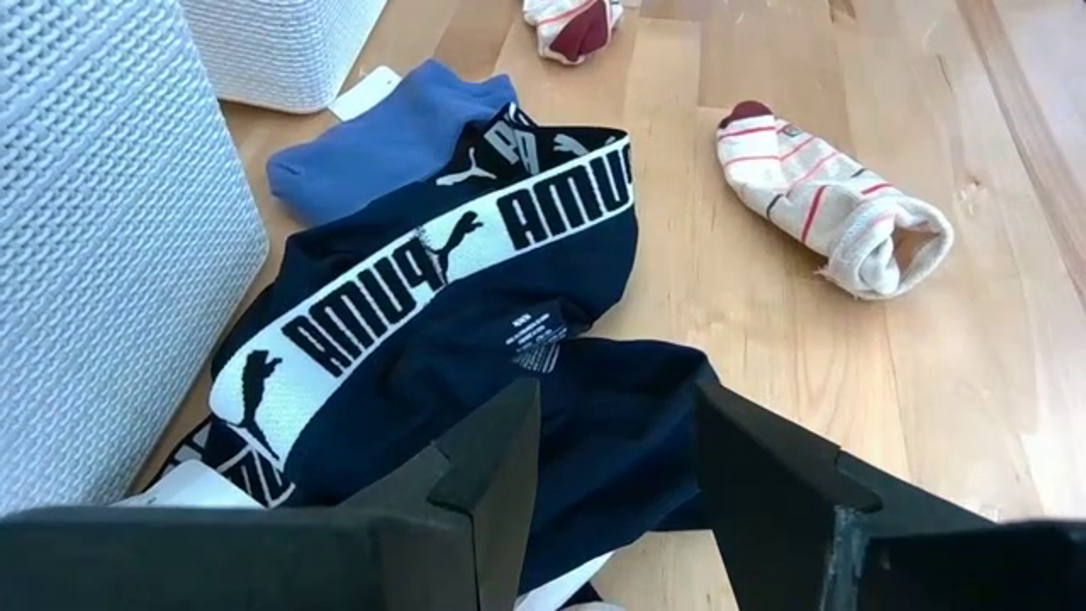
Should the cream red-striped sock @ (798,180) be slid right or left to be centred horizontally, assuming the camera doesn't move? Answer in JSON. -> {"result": "left"}
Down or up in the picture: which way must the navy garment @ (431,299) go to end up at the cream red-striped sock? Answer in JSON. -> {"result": "up"}
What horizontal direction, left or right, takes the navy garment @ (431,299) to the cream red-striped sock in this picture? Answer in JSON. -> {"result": "right"}
